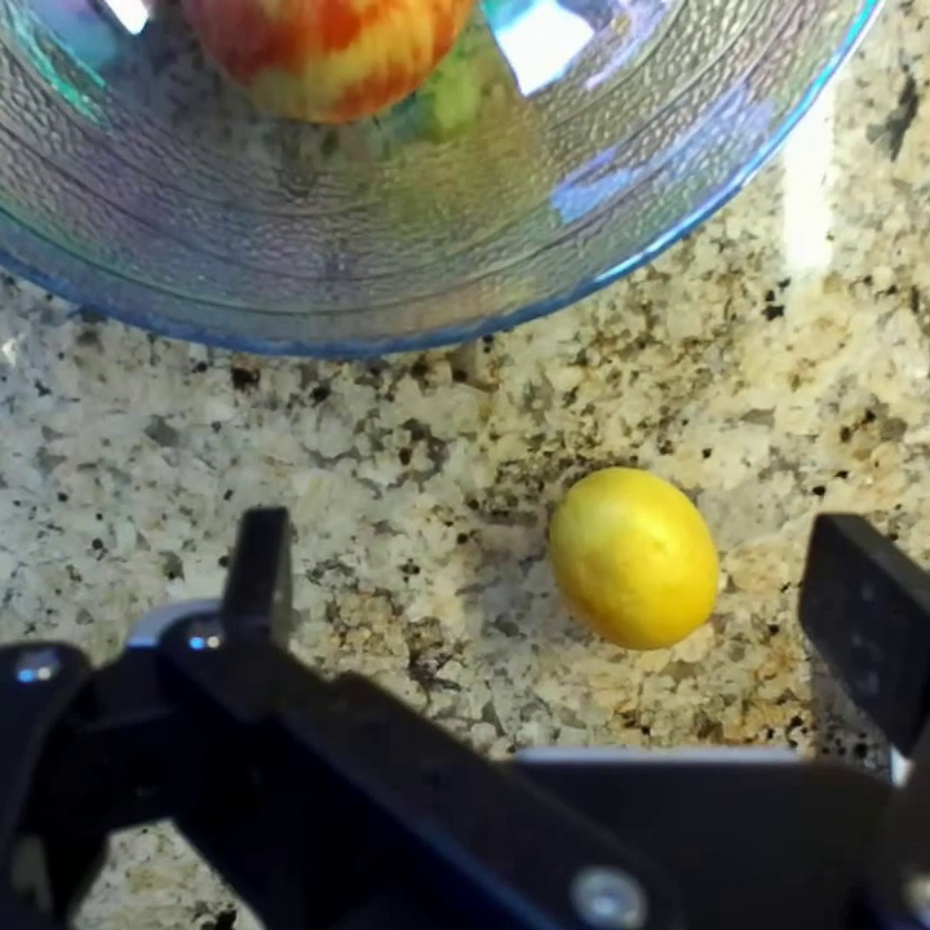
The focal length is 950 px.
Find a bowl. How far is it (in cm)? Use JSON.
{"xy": [406, 227], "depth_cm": 29.5}
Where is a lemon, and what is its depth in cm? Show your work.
Position in the image: (630, 544)
Edges: (584, 478), (682, 638)
Apparent span = sqrt((682 - 584)^2 + (638 - 478)^2) = 188 px
Actual span: about 6.3 cm
Distance from the camera = focal length * actual span / apparent span = 950 * 6.3 / 188 = 31.8 cm
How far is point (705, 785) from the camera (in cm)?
9.2
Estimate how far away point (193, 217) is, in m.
0.297
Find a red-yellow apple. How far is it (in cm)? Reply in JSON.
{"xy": [332, 60], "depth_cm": 24.3}
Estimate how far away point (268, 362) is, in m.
0.345
